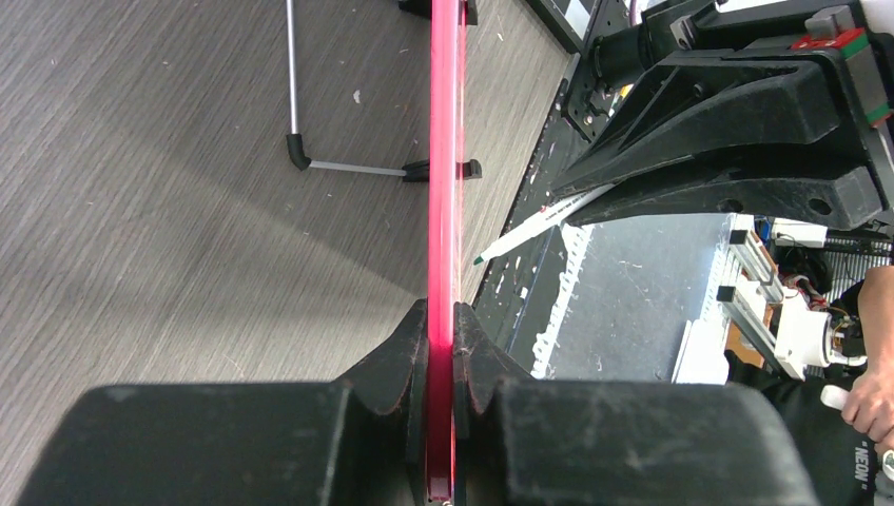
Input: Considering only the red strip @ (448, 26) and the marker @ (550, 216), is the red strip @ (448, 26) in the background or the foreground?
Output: The foreground
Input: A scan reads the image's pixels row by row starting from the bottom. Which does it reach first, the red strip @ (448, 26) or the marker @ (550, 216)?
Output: The marker
